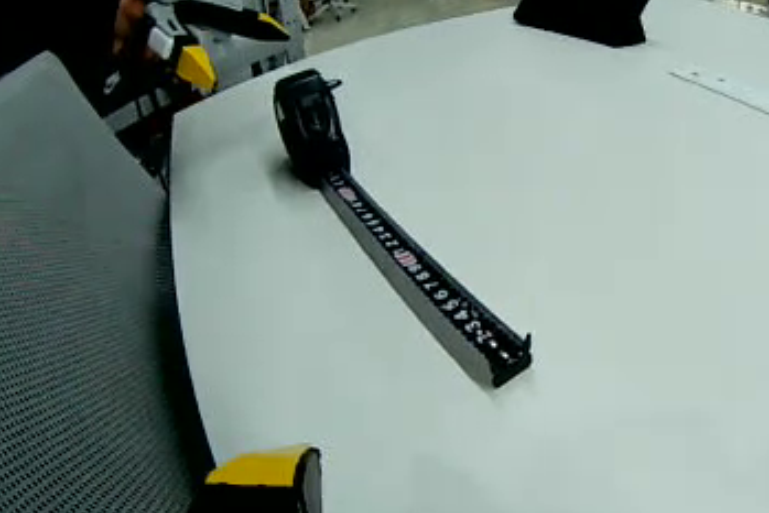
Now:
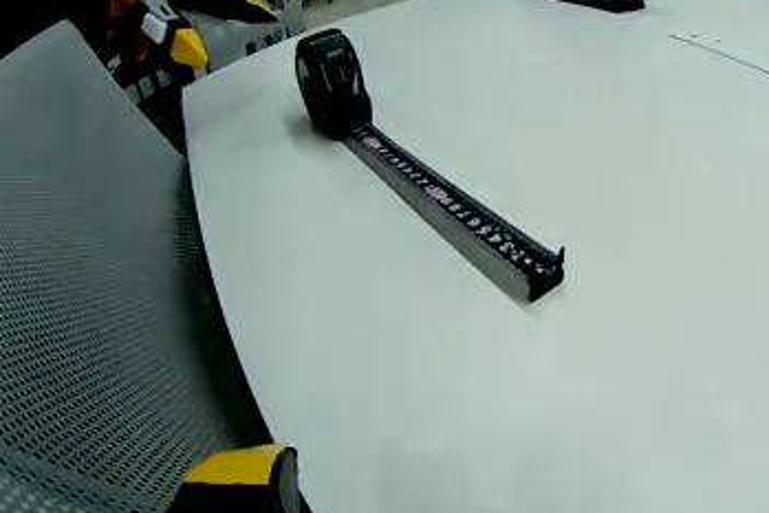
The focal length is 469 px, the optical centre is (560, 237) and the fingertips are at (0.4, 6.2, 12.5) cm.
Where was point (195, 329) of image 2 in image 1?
[162, 388]
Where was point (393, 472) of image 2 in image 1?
out of view
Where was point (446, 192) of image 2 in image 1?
[415, 258]
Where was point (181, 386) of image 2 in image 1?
[145, 451]
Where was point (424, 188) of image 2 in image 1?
[392, 251]
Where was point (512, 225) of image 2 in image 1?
[479, 301]
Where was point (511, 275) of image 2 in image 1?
[475, 358]
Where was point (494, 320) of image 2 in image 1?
[457, 406]
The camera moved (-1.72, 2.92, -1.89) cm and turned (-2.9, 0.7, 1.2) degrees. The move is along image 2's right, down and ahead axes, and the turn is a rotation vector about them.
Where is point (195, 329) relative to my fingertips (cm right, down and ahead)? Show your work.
In image 1: (162, 388)
Lens distortion: too large to triangulate
Estimated depth ≈ 22.6 cm
Right of the camera ≈ -23.2 cm
Down from the camera ≈ 5.8 cm
From the fingertips = (right, down, depth) - fingertips = (-23.2, 5.8, 22.6) - (0.4, 6.2, 12.5) = (-23.6, -0.4, 10.1) cm
If I closed now, would that point be between the fingertips? no
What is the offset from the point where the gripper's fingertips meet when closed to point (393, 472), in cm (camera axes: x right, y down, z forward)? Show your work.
In image 1: out of view, so can't triangulate
Estimated depth ≈ 16.9 cm
Right of the camera ≈ -7.0 cm
Down from the camera ≈ 9.8 cm
From the fingertips = (right, down, depth) - fingertips = (-7.0, 9.8, 16.9) - (0.4, 6.2, 12.5) = (-7.4, 3.6, 4.4) cm
If I closed now, would that point be between the fingertips? no
